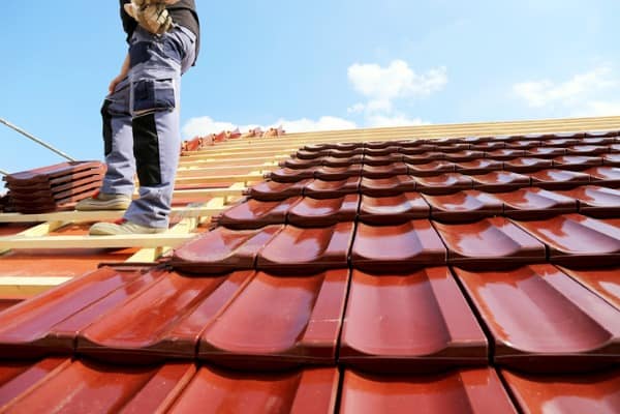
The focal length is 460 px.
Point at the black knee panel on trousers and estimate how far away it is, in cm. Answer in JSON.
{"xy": [147, 150], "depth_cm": 183.9}
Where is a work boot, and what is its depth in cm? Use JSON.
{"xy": [122, 229], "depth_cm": 181.2}
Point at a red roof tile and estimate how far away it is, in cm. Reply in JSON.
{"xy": [552, 314], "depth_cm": 96.5}
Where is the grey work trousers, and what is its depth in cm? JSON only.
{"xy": [147, 123], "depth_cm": 184.0}
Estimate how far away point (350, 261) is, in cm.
118.9
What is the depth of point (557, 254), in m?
1.152
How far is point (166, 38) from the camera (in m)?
1.959
